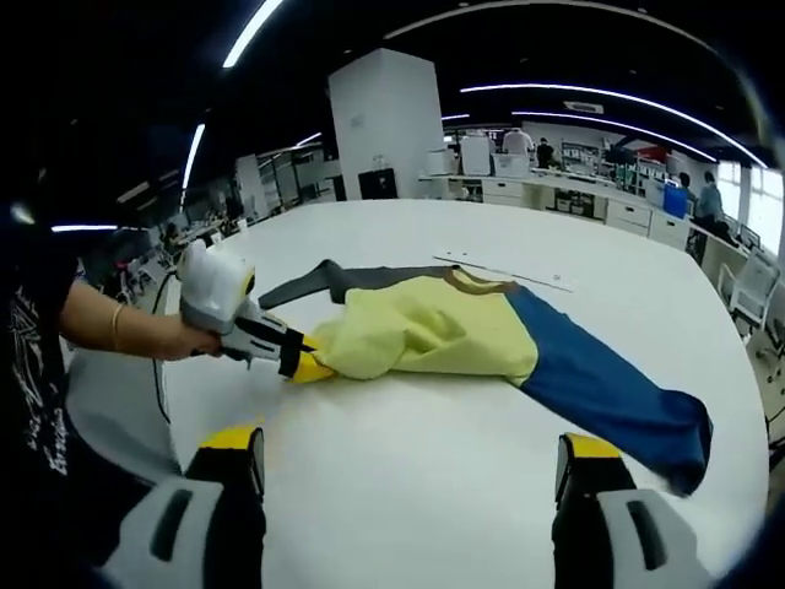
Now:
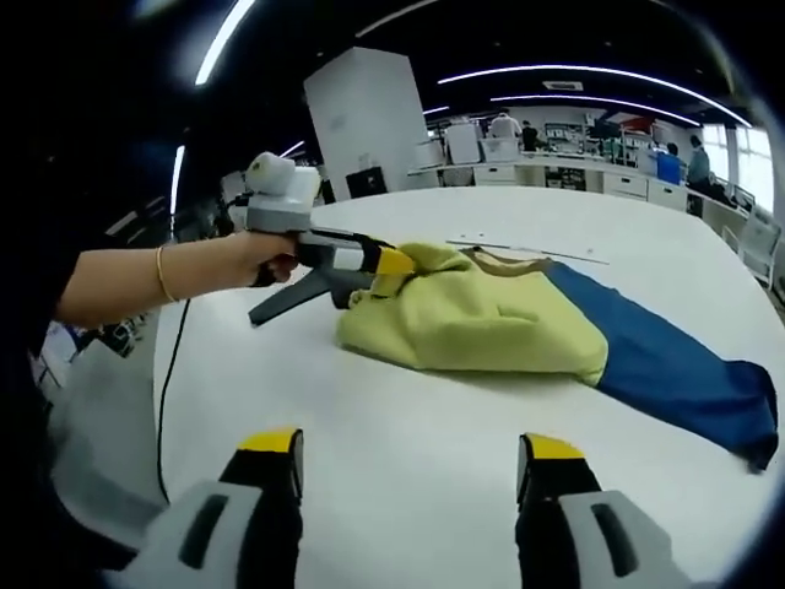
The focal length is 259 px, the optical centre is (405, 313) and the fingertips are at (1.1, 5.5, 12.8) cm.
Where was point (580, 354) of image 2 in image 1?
[509, 361]
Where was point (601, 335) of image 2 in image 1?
[535, 349]
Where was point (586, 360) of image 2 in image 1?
[513, 366]
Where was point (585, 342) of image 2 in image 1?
[516, 352]
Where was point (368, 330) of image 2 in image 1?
[337, 333]
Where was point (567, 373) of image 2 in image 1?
[496, 376]
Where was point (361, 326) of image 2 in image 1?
[333, 328]
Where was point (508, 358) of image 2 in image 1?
[449, 362]
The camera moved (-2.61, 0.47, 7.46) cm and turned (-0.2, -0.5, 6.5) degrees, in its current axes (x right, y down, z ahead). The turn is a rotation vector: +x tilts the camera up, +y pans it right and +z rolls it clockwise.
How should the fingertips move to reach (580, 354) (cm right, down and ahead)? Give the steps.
In image 1: (509, 361)
Lens distortion: too large to triangulate
Estimated depth ≈ 16.5 cm
Right of the camera ≈ 13.5 cm
Down from the camera ≈ 3.1 cm
From the fingertips = (right, down, depth) - fingertips = (13.5, 3.1, 16.5) - (1.1, 5.5, 12.8) = (12.4, -2.4, 3.7) cm
Between the fingers? no
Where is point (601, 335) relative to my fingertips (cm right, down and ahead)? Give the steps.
In image 1: (535, 349)
Lens distortion: too large to triangulate
Estimated depth ≈ 17.8 cm
Right of the camera ≈ 17.1 cm
Down from the camera ≈ 1.9 cm
From the fingertips = (right, down, depth) - fingertips = (17.1, 1.9, 17.8) - (1.1, 5.5, 12.8) = (16.0, -3.6, 5.0) cm
Between the fingers? no
